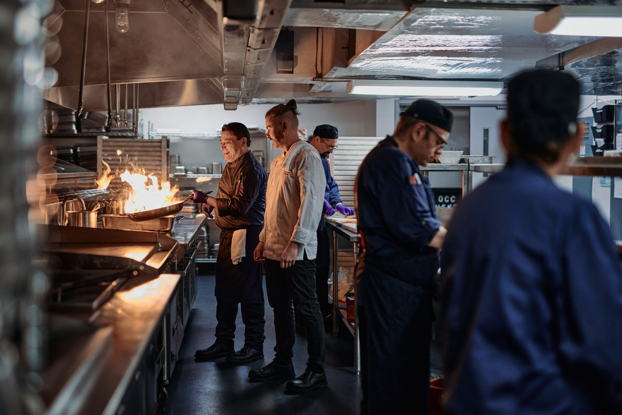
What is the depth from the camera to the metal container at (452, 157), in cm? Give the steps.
Edges: (439, 157), (461, 157)
Real size across the line of sight ≈ 15.9 cm
Apparent size = 461 - 439 = 22 px
Focal length ≈ 460 px
Distance from the camera = focal length · real size / apparent size = 460 · 15.9 / 22 = 332.5 cm
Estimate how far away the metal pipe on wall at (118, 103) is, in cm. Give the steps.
Edges: (117, 83), (117, 128)
Real size across the line of sight ≈ 38.1 cm
Apparent size = 128 - 83 = 45 px
Distance from the camera = focal length · real size / apparent size = 460 · 38.1 / 45 = 389.5 cm
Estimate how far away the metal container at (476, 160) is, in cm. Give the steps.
Edges: (460, 159), (492, 160)
Real size across the line of sight ≈ 24.9 cm
Apparent size = √((492 - 460)² + (160 - 159)²) = 32 px
Distance from the camera = focal length · real size / apparent size = 460 · 24.9 / 32 = 357.9 cm
